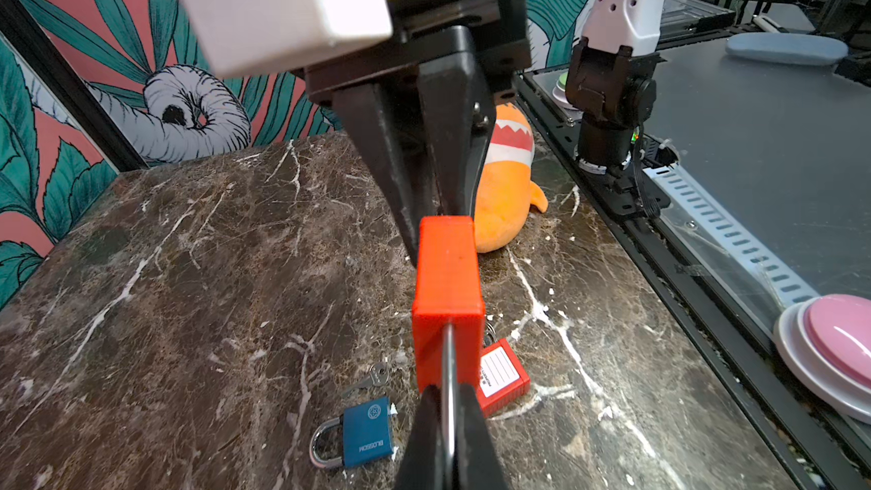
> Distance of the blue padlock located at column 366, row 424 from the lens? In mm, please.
The depth is 259mm.
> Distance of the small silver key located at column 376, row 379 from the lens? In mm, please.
The depth is 295mm.
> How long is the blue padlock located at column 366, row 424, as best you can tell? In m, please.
Looks like 0.067m.
